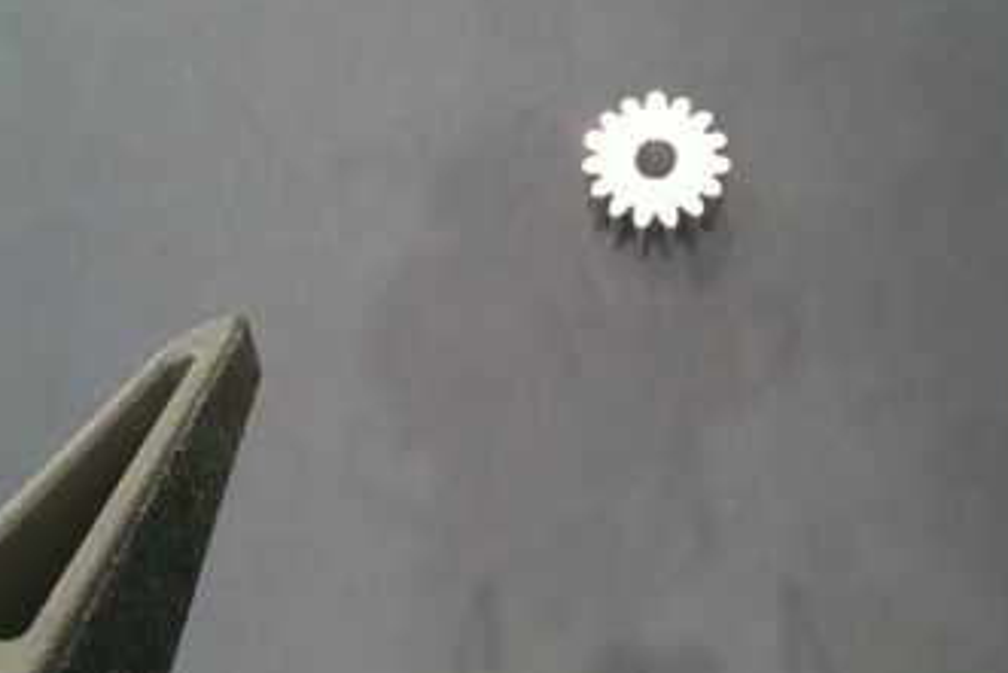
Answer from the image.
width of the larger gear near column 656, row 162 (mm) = 48
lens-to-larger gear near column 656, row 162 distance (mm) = 361
